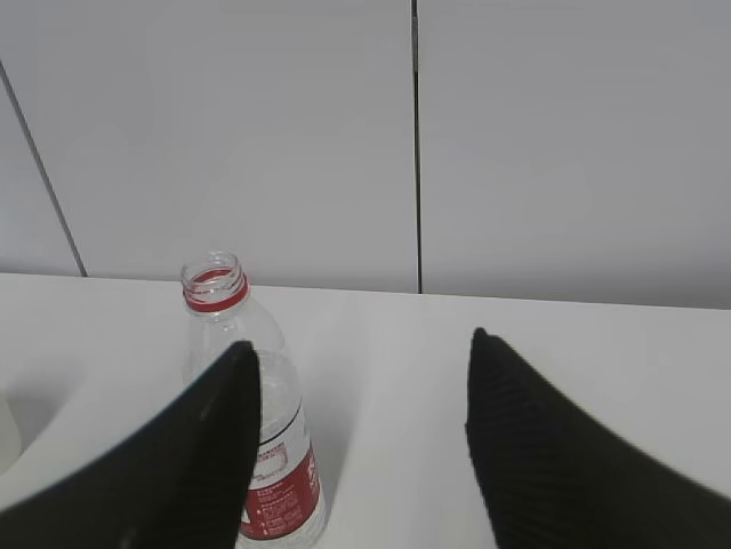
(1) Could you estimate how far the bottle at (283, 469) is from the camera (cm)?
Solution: 33.1
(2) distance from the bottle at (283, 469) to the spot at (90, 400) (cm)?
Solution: 27.5
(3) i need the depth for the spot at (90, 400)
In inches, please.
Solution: 20.3
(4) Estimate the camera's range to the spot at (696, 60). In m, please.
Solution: 0.449
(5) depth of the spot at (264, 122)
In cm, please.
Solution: 53.9
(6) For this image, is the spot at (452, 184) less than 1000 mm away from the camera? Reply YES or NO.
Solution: YES
